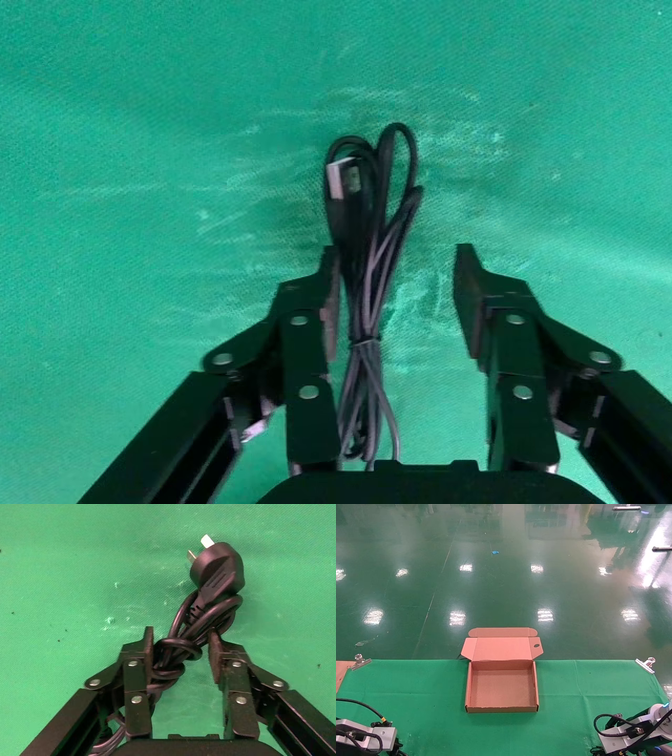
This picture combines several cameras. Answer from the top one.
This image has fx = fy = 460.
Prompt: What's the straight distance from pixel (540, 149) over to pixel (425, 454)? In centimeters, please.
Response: Looks like 14.1 centimeters.

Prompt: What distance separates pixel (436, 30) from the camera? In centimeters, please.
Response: Roughly 15.3 centimeters from the viewpoint.

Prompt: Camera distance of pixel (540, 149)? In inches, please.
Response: I'd estimate 6.5 inches.

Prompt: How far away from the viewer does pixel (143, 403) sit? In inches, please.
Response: It's 7.4 inches away.

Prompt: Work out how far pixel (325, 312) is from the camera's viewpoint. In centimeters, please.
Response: The depth is 13.0 centimeters.

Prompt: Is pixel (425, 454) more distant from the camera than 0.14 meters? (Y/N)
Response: Y.

